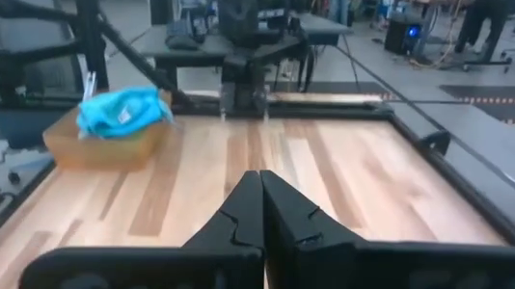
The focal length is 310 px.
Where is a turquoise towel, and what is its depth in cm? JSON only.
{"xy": [118, 113], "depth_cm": 56.2}
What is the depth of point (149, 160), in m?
0.612
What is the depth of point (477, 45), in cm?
437.9
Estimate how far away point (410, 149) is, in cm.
66.5
